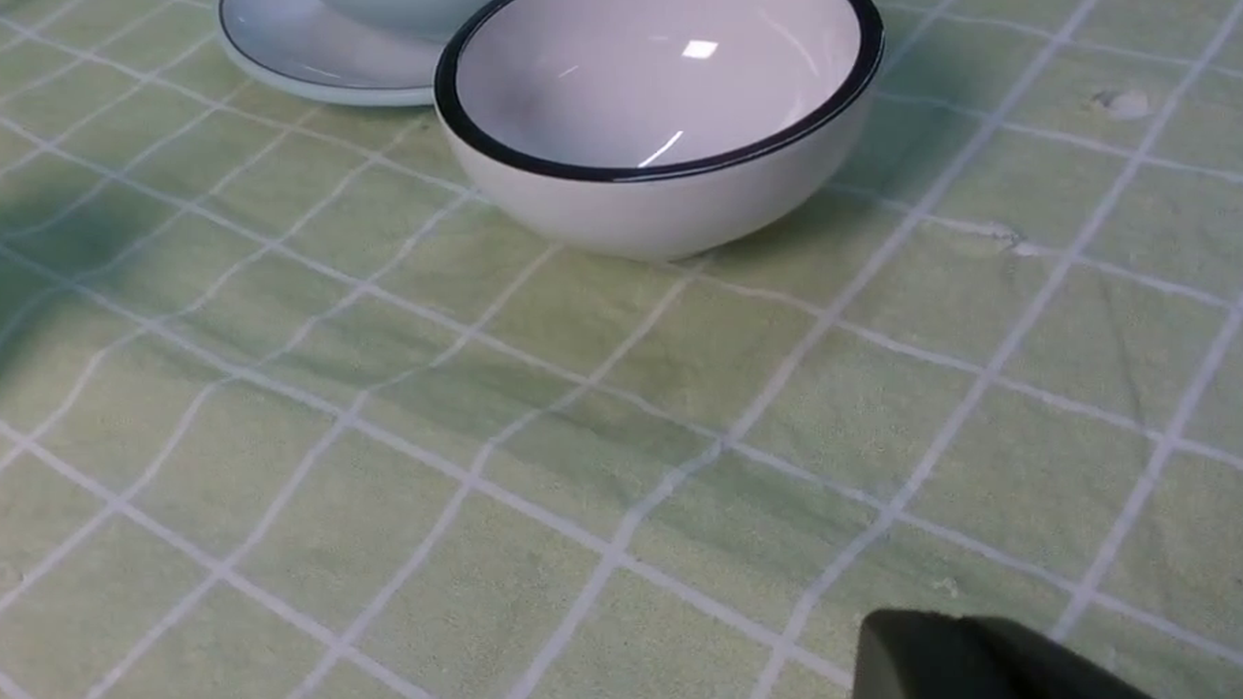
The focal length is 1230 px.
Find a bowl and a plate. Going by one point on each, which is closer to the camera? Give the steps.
Bowl: at (654, 82), depth ≈ 35.2 cm
Plate: at (333, 62), depth ≈ 42.7 cm
Comparison: 35.2 < 42.7
Closer: bowl
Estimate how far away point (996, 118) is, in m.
0.36
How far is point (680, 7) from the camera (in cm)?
35.2
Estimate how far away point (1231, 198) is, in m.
0.32
